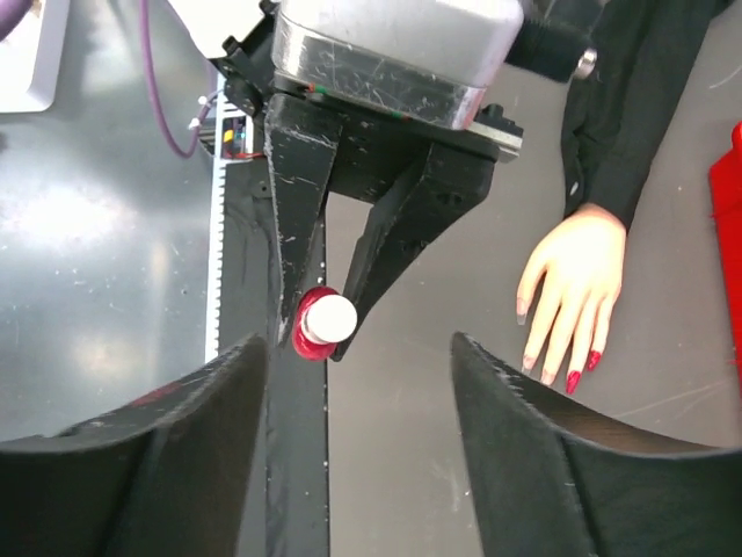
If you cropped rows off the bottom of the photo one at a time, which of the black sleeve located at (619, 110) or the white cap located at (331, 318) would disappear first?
the white cap

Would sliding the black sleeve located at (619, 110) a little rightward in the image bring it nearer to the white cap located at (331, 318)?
no

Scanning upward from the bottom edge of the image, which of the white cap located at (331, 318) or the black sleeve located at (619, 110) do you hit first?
the white cap

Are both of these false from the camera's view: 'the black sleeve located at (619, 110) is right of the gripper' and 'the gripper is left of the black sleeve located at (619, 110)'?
no

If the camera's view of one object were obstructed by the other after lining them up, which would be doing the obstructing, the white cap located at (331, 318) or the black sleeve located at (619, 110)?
the white cap

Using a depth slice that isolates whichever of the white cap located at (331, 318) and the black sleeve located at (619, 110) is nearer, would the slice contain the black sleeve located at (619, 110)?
no

